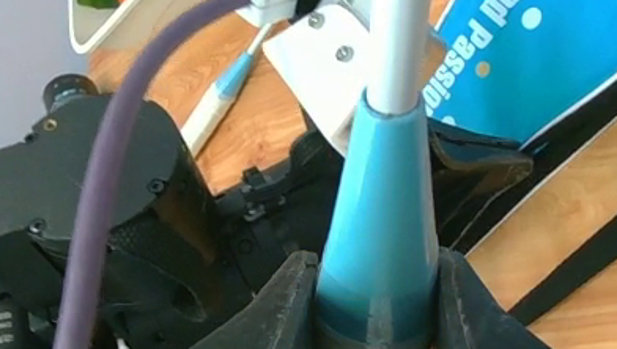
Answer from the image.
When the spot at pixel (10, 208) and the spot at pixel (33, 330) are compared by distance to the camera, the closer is the spot at pixel (10, 208).
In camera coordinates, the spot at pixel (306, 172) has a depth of 10.9 inches.
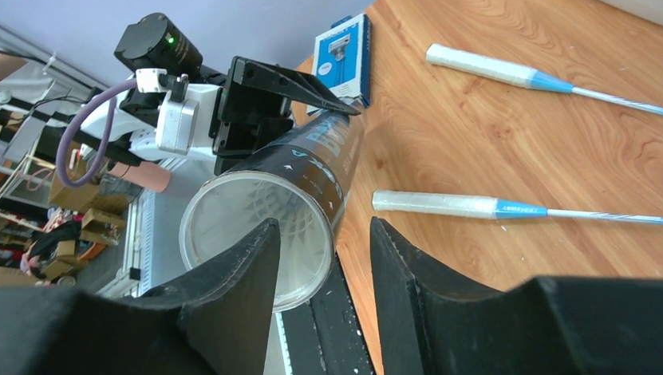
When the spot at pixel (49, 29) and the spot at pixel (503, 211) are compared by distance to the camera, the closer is the spot at pixel (503, 211).
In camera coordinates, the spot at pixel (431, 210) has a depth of 16.9 inches.
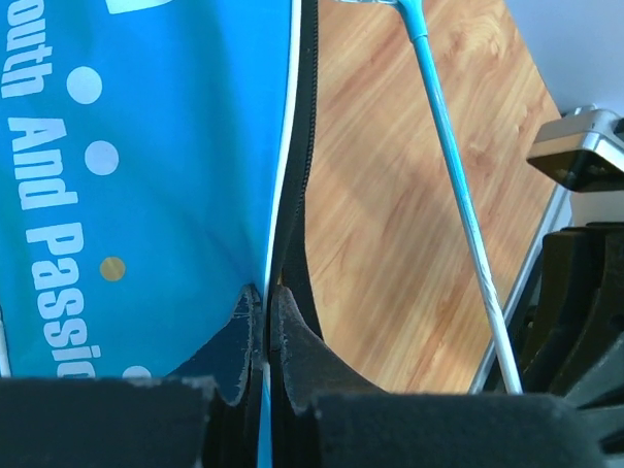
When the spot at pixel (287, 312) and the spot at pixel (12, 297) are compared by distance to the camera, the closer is the spot at pixel (287, 312).
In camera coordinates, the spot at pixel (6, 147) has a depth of 6.2 inches.
